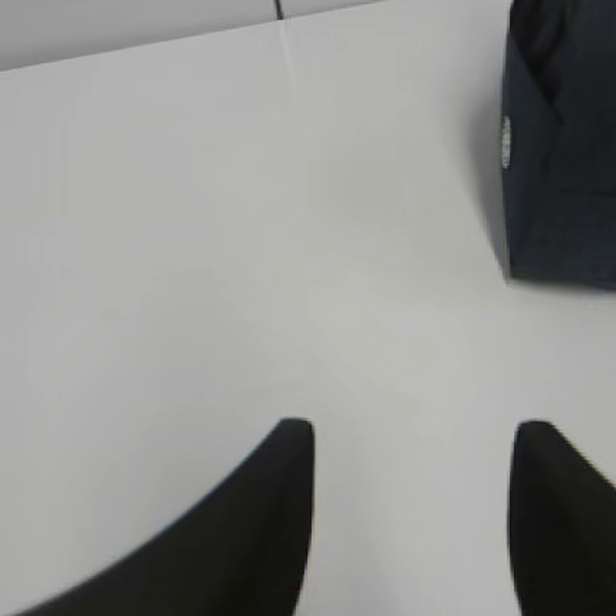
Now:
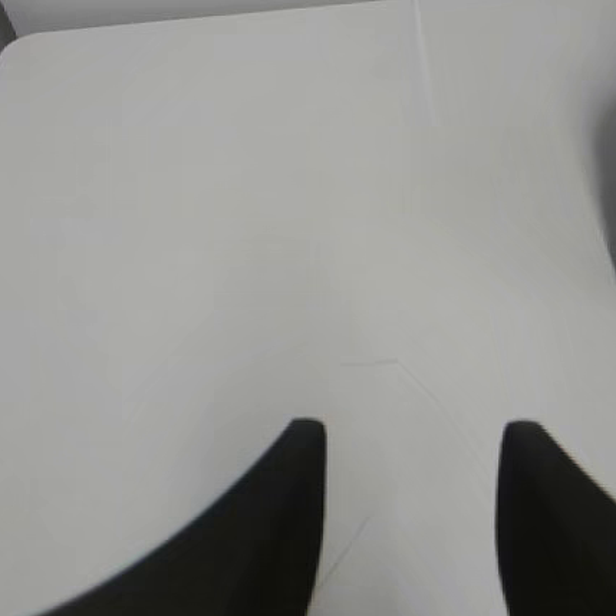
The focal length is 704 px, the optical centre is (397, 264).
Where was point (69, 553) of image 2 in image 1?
out of view
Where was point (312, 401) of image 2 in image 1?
[214, 439]
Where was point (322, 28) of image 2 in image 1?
[190, 60]
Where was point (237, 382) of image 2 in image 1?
[135, 432]
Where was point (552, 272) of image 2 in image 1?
[440, 274]
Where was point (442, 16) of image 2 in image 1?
[310, 37]
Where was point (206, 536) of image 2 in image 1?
on the gripper
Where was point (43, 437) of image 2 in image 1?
out of view
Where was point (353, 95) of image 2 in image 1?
[228, 125]
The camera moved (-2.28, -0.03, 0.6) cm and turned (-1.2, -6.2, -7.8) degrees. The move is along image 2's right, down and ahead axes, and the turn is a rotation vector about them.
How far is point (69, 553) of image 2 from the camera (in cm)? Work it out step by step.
Same point in image 1: out of view, so can't triangulate
Depth by eye ≈ 37.0 cm
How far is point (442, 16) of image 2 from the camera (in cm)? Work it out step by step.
Same point in image 1: (310, 37)
Lens distortion: small
With the camera's turn undone = (310, 37) rotated by (1.2, 6.2, 7.8) degrees = (419, 17)
Shift in x = 419 - 442 = -23 px
Pixels from centre = 419 - 397 = 22 px
Depth = (focal length × move right - pixels from centre × move ahead) / shift = (704 × (-2.28) - 22 × 0.6) / (-23) = (-1605.12 - 13.2) / (-23) = -1618.32 / (-23) = 70.4 cm
